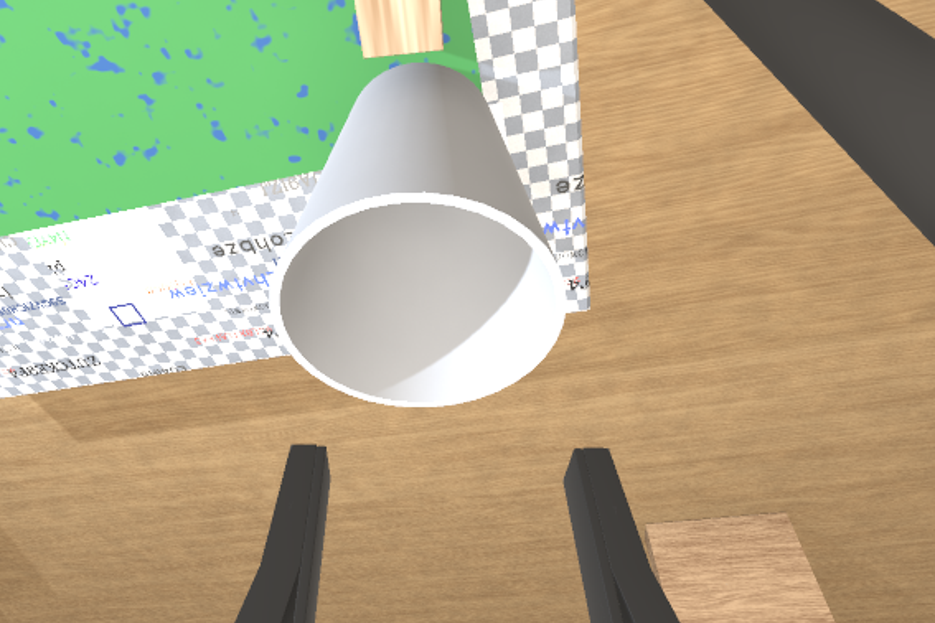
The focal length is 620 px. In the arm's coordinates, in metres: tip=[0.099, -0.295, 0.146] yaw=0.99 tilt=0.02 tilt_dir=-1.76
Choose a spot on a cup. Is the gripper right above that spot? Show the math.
Cup: at (419, 264)
Going straight down, the gripper lands at: (439, 123)
Gap right in the picture ≈ -0.007 m
Gap up in the picture ≈ -0.040 m
Picture right, in the arm's axes = (cos(yaw), sin(yaw)) = (cos(0.99), sin(0.99)) = (0.549, 0.836)
Picture up, in the arm's axes = (-sin(yaw), cos(yaw)) = (-0.836, 0.549)
Move = gap right × picture right + gap up × picture up = -0.007 × (0.549, 0.836) + (-0.040) × (-0.836, 0.549) = (0.030, -0.028) m
New position = tip + move = (0.099, -0.295) + (0.030, -0.028) = (0.129, -0.323) m
Length of the move = √(0.030² + (-0.028)²) = 0.041 m
Lined up (within 0.02 m)? 0.041 ≥ 0.02, so no
